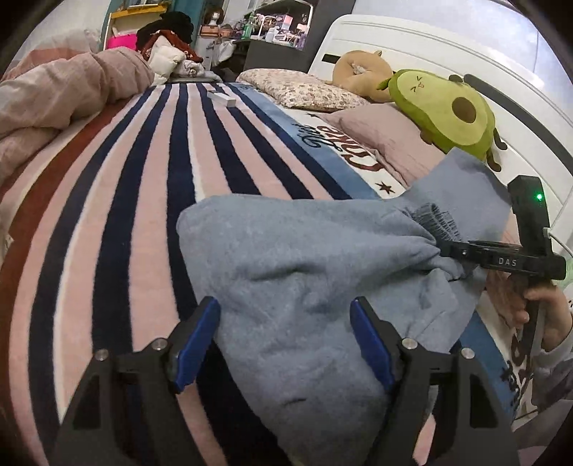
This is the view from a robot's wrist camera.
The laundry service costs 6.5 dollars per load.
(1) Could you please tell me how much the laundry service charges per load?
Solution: The laundry service charges 6.5 dollars per load.
(2) How much is the distance from the spot at [356, 173] to the striped bed blanket at [150, 186]?
Solution: 0.320 m
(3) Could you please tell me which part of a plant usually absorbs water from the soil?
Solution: The roots
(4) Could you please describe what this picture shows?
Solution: A grey piece of clothing lies on a bed with a striped cover, with a black gripper at the right, two dark jaws with blue pads in the foreground, and pillows and plush toys in the background.
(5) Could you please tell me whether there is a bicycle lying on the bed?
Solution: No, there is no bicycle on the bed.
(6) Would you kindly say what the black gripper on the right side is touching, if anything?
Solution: The grey fabric garment
(7) Range to the spot at [442, 125]?
Solution: 0.416 m
(8) Compute the norm of the vector from the spot at [442, 125] to the avocado plush at [444, 108].
Solution: 0.059 m
